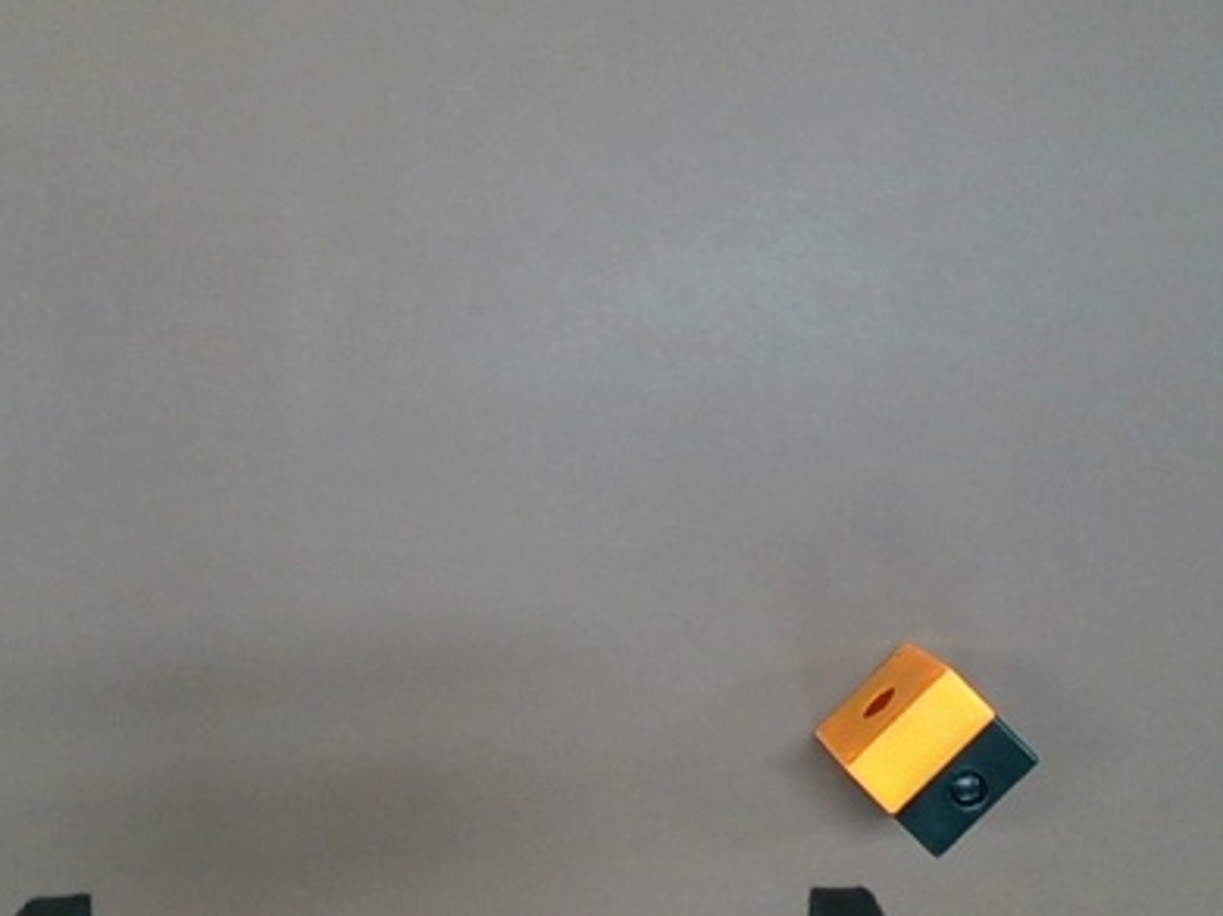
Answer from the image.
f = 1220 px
Determine the physical width of the orange block. Round it.
7 cm
Say the depth of the orange block. Round it.
59 cm
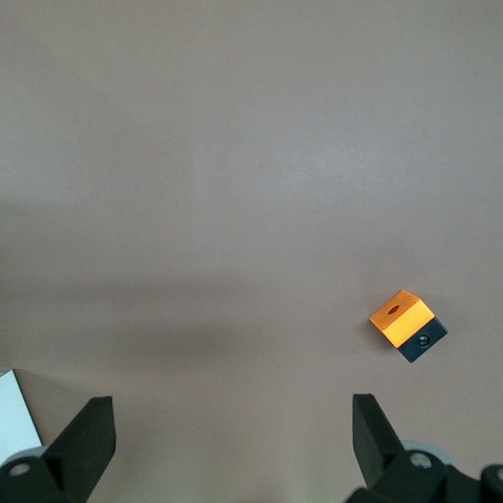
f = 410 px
Say the depth of the orange block. Round it.
57 cm
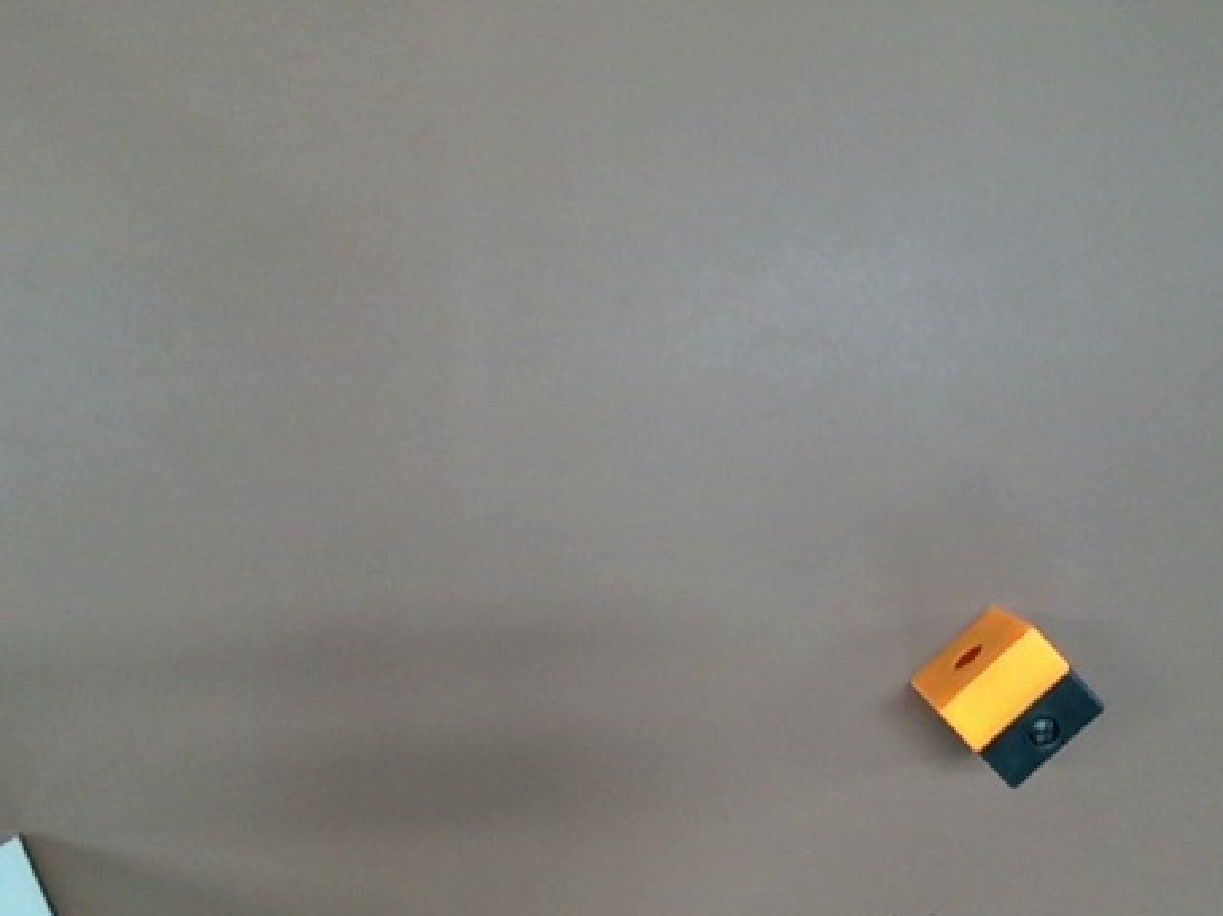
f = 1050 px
Say the depth of the orange block. Round it.
59 cm
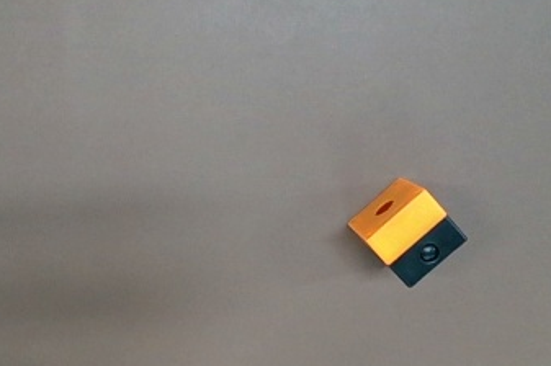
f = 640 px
Say the depth of the orange block. Round it.
58 cm
